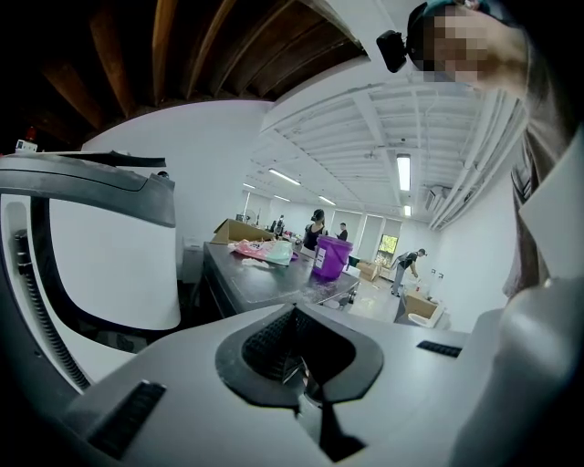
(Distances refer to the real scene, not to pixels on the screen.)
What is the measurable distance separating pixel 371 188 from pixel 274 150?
2.71 meters

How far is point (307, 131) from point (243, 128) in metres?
1.22

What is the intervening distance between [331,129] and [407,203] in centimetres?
311.9

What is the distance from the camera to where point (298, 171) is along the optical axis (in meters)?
3.77

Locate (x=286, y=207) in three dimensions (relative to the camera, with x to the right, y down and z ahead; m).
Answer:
(-0.183, -0.945, 4.503)

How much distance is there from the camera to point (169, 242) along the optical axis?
10.22 inches

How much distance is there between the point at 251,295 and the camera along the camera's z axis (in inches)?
11.75

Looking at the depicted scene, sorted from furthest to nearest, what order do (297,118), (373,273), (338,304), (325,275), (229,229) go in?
(373,273), (297,118), (229,229), (325,275), (338,304)

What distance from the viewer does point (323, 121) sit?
1.69m

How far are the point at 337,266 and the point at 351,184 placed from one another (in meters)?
3.76

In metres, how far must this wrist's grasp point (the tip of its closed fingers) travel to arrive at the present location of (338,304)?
0.40

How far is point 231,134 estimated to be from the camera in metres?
1.24

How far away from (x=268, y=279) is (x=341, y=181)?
390.6cm

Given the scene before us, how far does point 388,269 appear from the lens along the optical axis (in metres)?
4.14

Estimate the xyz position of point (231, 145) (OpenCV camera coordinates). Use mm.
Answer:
(-663, -999, 1290)

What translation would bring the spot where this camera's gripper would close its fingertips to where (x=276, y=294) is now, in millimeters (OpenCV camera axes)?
(-48, 96, 226)

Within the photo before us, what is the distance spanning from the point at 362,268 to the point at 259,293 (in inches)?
187.65

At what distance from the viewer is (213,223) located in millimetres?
1426

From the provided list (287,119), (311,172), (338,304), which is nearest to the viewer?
(338,304)

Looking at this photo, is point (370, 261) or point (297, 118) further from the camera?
point (370, 261)

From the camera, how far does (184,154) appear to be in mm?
982

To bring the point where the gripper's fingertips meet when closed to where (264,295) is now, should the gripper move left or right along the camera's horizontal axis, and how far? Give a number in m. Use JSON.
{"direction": "left", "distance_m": 0.074}

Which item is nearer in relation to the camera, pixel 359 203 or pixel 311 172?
pixel 311 172

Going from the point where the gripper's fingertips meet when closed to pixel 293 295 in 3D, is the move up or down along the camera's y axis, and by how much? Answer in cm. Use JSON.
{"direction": "down", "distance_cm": 10.7}

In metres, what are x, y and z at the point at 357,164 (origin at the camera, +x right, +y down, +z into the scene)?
(1.381, -1.506, 2.556)

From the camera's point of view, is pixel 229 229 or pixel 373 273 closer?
pixel 229 229

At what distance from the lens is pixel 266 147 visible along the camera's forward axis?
2750mm
